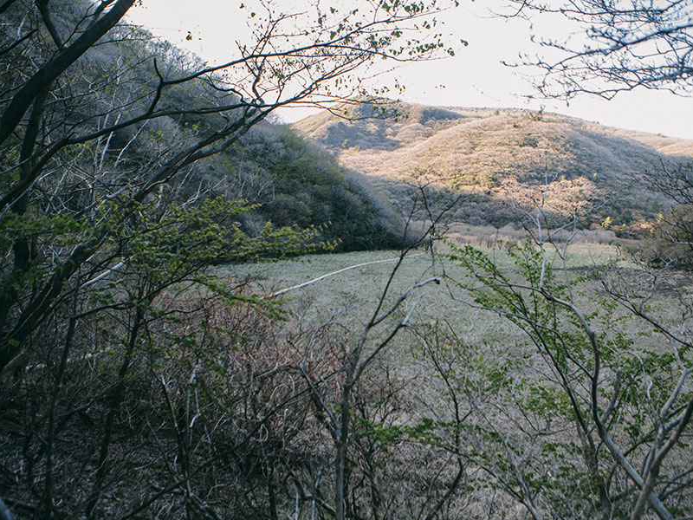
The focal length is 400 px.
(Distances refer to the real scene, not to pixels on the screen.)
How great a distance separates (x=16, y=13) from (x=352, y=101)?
26.2 feet

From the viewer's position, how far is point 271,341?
4.86 metres

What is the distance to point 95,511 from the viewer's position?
3325 millimetres

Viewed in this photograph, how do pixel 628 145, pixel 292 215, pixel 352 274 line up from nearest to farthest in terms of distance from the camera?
pixel 352 274 < pixel 292 215 < pixel 628 145

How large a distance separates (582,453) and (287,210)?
1583cm

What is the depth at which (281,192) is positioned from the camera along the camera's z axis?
19.4 metres

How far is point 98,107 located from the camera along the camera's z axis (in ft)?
28.9

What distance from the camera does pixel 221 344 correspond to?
4.16m

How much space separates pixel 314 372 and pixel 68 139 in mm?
2944

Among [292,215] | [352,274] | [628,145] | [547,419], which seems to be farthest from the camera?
[628,145]

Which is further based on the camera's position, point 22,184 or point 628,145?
point 628,145

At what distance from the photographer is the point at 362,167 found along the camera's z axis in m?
37.1

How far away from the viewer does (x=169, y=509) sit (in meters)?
3.17

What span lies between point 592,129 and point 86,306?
204ft

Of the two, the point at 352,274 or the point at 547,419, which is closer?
the point at 547,419

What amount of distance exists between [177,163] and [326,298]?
7676mm

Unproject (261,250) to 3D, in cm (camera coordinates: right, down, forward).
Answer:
(-80, -9, 374)

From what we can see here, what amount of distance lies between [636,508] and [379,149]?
45181 mm

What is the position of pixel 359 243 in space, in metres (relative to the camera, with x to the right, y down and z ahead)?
(0.64, -0.83, 20.48)

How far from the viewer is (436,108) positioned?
6046cm

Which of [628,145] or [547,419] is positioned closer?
[547,419]

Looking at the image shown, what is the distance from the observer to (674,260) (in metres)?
3.78

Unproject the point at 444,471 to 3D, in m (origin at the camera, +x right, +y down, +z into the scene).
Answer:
(1.11, 2.38, 4.51)
